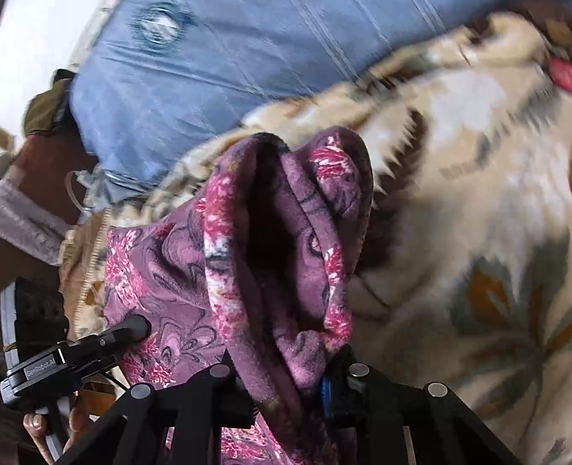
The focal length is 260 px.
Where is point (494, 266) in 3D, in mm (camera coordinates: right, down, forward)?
(147, 21, 143)

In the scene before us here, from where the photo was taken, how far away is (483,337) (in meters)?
0.133

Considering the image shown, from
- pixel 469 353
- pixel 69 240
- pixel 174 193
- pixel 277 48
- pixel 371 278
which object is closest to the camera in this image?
pixel 469 353

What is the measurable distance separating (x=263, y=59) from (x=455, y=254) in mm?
393

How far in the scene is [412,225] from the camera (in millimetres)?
201

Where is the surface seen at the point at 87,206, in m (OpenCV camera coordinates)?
(-0.617, -0.093, 0.650)

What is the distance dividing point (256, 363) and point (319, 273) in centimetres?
3.5

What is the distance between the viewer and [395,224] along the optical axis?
0.212 m

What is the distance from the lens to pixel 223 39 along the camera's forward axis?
1.156ft

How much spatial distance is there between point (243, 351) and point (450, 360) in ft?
0.514

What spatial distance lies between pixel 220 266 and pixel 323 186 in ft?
0.141

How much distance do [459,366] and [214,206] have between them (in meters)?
0.183

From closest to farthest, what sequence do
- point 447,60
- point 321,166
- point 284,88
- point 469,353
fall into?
point 321,166 → point 469,353 → point 447,60 → point 284,88

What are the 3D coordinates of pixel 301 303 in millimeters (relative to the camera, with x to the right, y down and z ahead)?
(5, 25, 89)

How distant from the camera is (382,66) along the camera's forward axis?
30.6 cm

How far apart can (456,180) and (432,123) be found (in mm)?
86

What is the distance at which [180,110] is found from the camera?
475mm

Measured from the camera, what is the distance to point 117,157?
59.1cm

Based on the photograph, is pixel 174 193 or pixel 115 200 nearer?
pixel 174 193

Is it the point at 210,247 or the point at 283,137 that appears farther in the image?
the point at 283,137

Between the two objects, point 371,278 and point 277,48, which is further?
point 277,48

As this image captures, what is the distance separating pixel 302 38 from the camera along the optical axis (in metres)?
0.321

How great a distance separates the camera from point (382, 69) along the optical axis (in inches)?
12.05
